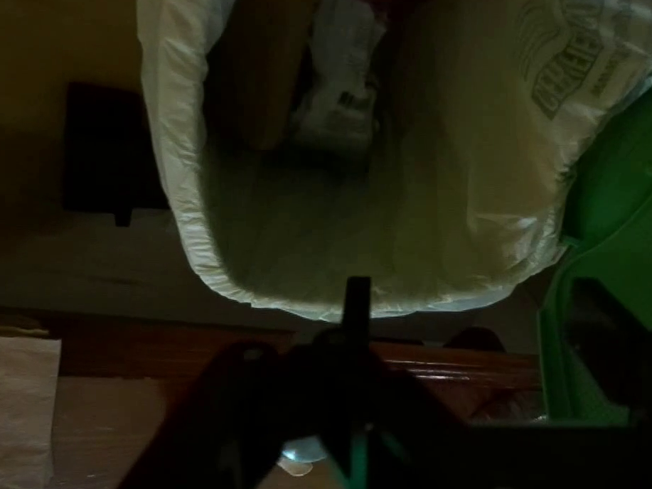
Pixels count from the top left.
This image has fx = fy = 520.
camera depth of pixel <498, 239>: 262 mm
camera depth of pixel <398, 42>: 367 mm
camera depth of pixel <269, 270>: 274 mm
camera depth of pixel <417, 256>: 299 mm
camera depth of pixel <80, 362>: 372 mm
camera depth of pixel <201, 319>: 555 mm
